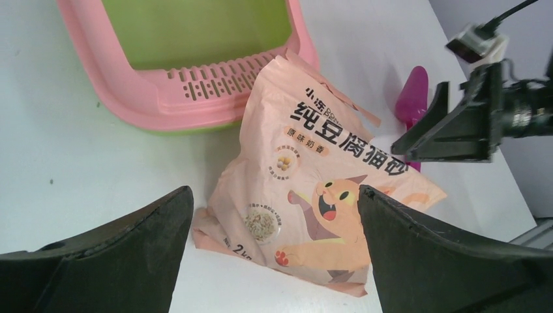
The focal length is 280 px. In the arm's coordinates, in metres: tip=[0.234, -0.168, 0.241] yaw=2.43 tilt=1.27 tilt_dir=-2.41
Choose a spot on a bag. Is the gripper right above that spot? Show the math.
Bag: pixel (279, 220)
Spot straight below the gripper: (207, 233)
Gap right in the picture ~ 0.066 m
Gap up in the picture ~ 0.009 m
Picture right, in the arm's axes = (cos(yaw), sin(yaw)) = (cos(2.43), sin(2.43)) = (-0.757, 0.653)
Picture up, in the arm's axes = (-sin(yaw), cos(yaw)) = (-0.653, -0.757)
Move = gap right * picture right + gap up * picture up = 0.066 * (-0.757, 0.653) + 0.009 * (-0.653, -0.757) = (-0.056, 0.036) m
New position = tip + move = (0.234, -0.168) + (-0.056, 0.036) = (0.178, -0.132) m
Distance to move = sqrt((-0.056)**2 + 0.036**2) = 0.067 m
Lined up (within 0.02 m)? 0.067 >= 0.02, so no
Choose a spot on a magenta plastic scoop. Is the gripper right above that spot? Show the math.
Magenta plastic scoop: pixel (411, 107)
Spot straight below the gripper: (207, 233)
Gap right in the picture ~ 0.340 m
Gap up in the picture ~ 0.230 m
Picture right, in the arm's axes = (cos(yaw), sin(yaw)) = (cos(2.43), sin(2.43)) = (-0.757, 0.653)
Picture up, in the arm's axes = (-sin(yaw), cos(yaw)) = (-0.653, -0.757)
Move = gap right * picture right + gap up * picture up = 0.340 * (-0.757, 0.653) + 0.230 * (-0.653, -0.757) = (-0.408, 0.048) m
New position = tip + move = (0.234, -0.168) + (-0.408, 0.048) = (-0.174, -0.120) m
Distance to move = sqrt((-0.408)**2 + 0.048**2) = 0.411 m
Lined up (within 0.02 m)? 0.411 >= 0.02, so no
